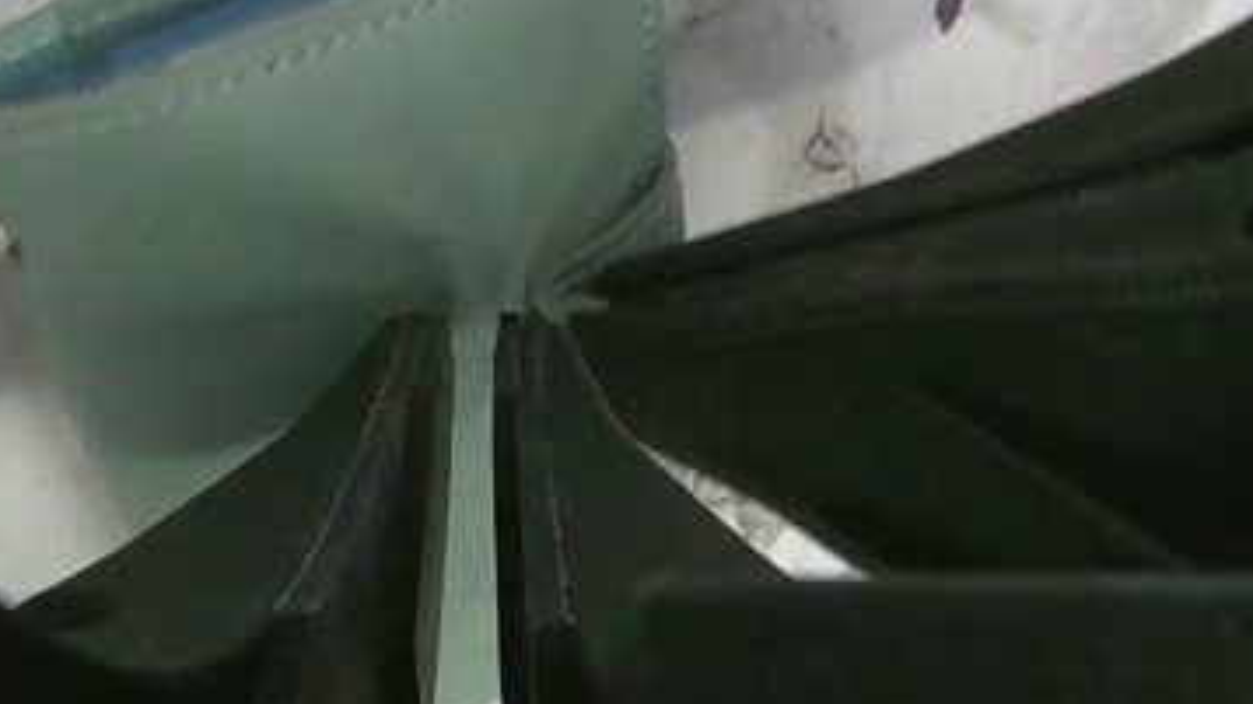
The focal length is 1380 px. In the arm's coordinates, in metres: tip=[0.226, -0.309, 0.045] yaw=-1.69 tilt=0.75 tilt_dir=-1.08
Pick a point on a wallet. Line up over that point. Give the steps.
Wallet: at (365, 106)
Where the gripper would land: (328, 238)
Gap right in the image ~ -0.006 m (measured in the arm's xy plane; from this camera angle, the point appears right of the landing spot)
Gap up in the image ~ 0.027 m
Image right, in the arm's axes = (cos(yaw), sin(yaw)) = (cos(-1.69), sin(-1.69)) = (-0.119, -0.993)
Image up, in the arm's axes = (-sin(yaw), cos(yaw)) = (0.993, -0.119)
Move = gap right * image right + gap up * image up = -0.006 * (-0.119, -0.993) + 0.027 * (0.993, -0.119) = (0.028, 0.003) m
Goal = tip + move = (0.226, -0.309) + (0.028, 0.003) = (0.254, -0.306) m
Length of the move = sqrt(0.028**2 + 0.003**2) = 0.028 m
Lined up before the move (within 0.02 m)? 0.028 >= 0.02, so no
